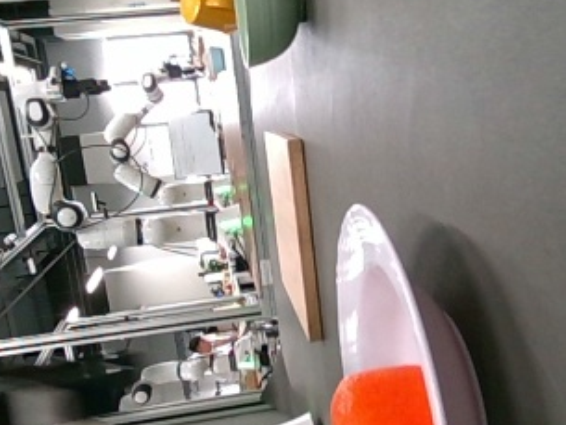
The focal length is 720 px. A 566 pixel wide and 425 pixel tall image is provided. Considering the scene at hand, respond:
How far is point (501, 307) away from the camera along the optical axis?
0.271 m

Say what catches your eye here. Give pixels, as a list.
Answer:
- plate (383,264)

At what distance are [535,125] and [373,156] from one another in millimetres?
241

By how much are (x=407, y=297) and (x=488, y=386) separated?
0.063 m

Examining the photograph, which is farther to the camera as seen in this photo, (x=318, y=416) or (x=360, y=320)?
(x=318, y=416)

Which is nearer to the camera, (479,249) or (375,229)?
(479,249)

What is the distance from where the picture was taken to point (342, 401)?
33.9cm

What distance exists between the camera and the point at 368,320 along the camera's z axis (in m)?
0.420

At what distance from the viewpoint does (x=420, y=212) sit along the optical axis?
37.4cm

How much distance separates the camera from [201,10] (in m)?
1.089

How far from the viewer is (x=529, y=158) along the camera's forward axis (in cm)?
23.3

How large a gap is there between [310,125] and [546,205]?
0.503 m

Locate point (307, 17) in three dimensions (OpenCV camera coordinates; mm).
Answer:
(23, -175, 666)

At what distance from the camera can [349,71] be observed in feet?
1.659

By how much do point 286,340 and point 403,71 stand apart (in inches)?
42.79

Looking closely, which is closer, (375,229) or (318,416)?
(375,229)

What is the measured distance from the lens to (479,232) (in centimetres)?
28.7

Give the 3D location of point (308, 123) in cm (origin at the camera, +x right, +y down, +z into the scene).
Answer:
(2.7, -8.8, 73.0)
